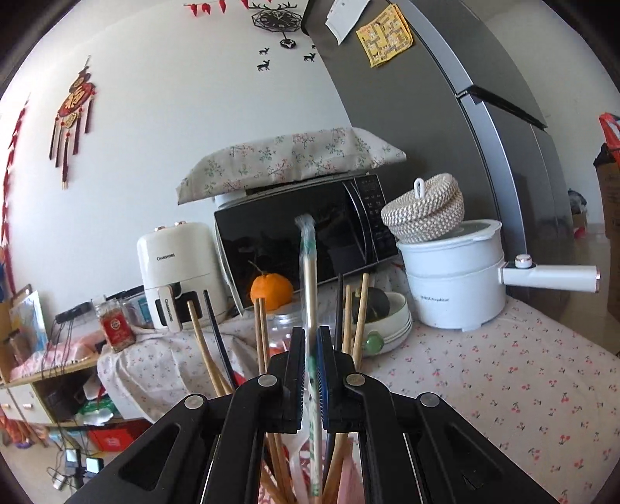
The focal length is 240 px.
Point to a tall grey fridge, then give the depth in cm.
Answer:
(484,116), 36.3 cm

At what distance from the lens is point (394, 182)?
0.780 meters

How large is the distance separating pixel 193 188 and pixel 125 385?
1.790 ft

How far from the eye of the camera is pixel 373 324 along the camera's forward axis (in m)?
0.387

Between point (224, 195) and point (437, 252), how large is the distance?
456mm

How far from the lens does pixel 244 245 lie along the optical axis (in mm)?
533

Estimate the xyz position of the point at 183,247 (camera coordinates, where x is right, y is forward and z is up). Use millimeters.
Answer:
(-333, 552, 64)

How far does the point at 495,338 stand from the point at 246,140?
0.997m

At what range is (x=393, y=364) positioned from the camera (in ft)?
1.218

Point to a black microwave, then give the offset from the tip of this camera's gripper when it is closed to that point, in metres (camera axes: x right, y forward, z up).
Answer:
[278,223], offset (-0.081, 0.423, 0.154)

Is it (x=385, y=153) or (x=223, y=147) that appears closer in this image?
(x=385, y=153)

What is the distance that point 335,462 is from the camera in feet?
0.408

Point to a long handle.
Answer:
(559, 278)

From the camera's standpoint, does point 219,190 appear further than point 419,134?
No

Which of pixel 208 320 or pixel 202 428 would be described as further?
pixel 208 320

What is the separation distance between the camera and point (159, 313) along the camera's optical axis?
1.780ft

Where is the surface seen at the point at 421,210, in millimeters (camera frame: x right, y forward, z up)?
(177, 349, 100)

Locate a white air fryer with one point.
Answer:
(178, 271)

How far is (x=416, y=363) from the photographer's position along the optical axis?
0.350 metres

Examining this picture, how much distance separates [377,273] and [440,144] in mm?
433

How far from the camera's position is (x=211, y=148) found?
783 mm

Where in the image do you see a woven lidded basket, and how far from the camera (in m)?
(426, 211), 0.348 m
